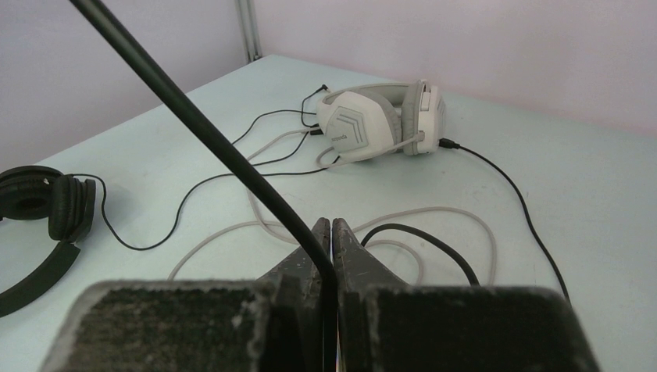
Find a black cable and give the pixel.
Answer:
(193, 116)

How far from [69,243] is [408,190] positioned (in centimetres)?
38.1

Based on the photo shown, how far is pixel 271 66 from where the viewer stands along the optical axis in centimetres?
76.9

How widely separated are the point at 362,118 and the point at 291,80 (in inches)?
13.98

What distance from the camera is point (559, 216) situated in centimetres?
38.5

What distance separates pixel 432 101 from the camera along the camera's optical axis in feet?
1.359

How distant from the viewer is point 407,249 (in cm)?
35.4

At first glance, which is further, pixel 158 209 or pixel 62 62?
pixel 62 62

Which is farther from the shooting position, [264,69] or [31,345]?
[264,69]

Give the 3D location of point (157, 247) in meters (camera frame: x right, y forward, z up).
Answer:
(-0.188, 0.369, -0.067)

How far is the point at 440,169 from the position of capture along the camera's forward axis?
0.457m

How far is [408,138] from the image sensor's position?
0.415 meters

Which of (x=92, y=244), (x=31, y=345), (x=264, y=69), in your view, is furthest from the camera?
(x=264, y=69)

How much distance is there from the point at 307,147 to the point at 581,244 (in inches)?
14.24

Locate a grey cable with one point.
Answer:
(439, 209)

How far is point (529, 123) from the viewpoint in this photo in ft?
1.787

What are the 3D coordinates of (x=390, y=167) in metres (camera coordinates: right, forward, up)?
(0.085, 0.465, 0.025)

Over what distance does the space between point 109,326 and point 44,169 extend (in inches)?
18.42

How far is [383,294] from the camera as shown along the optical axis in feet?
0.112
